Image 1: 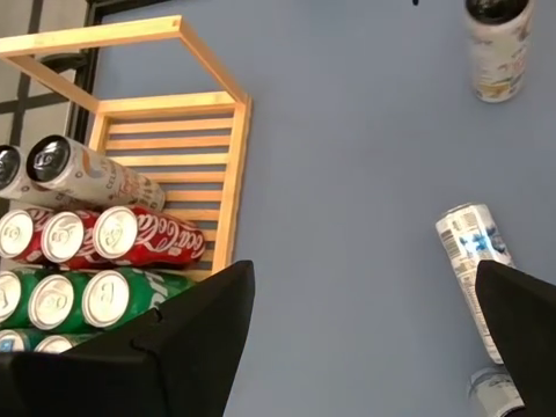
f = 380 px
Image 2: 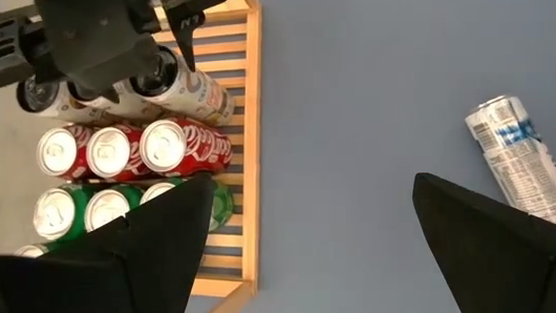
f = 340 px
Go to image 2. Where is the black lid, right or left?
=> left
